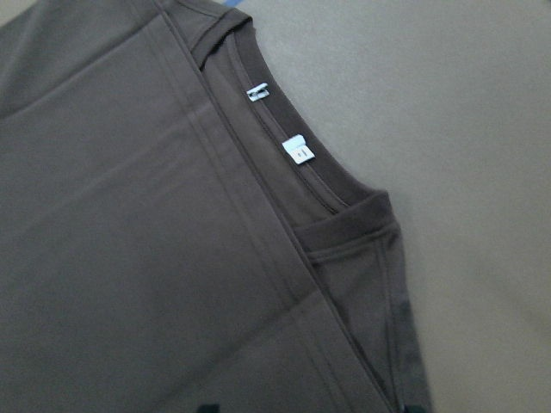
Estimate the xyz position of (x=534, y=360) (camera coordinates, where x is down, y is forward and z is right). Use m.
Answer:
(0.071, 0.180, 0.117)

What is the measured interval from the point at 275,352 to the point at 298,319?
2.1 cm

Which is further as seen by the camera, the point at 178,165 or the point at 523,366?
the point at 178,165

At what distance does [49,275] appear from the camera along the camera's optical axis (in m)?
0.265

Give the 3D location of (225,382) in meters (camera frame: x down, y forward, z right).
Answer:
(0.094, 0.212, -0.027)

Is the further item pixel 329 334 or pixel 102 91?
pixel 102 91

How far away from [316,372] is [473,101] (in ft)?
0.574

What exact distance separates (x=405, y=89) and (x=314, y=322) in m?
0.149

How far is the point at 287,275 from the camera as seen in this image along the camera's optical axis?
8.71 inches

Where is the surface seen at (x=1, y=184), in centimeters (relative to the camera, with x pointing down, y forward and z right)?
(-1.6, 30.6, -21.2)

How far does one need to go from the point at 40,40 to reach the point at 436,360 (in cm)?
40.0

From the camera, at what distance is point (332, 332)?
0.674 feet

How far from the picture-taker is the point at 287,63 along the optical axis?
27.4cm

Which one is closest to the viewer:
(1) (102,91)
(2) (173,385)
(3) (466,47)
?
(2) (173,385)

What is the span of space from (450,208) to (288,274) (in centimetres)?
9.4

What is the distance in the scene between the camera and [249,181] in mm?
248

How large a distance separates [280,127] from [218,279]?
103mm

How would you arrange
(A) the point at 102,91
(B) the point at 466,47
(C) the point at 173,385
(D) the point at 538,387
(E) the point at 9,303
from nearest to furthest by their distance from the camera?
(D) the point at 538,387, (C) the point at 173,385, (B) the point at 466,47, (E) the point at 9,303, (A) the point at 102,91

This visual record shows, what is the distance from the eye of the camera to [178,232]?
9.84 inches

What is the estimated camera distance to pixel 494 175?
0.212m

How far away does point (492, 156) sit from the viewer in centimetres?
21.6

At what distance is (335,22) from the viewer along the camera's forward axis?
0.275 m

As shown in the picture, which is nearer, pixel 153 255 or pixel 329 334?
pixel 329 334
